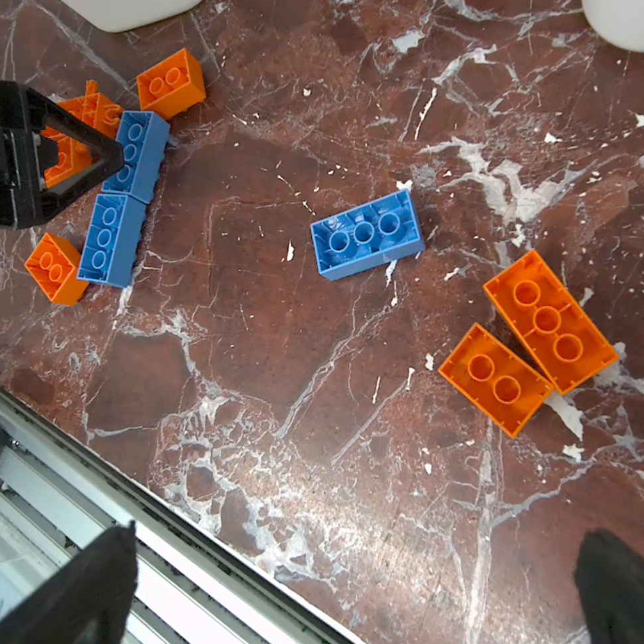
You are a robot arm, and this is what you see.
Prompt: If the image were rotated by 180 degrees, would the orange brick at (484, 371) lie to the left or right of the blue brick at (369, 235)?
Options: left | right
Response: left

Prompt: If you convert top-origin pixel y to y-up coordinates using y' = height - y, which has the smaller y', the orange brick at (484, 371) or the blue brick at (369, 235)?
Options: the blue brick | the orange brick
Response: the orange brick

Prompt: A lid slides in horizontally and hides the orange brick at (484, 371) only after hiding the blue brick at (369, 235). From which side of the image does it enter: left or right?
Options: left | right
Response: left

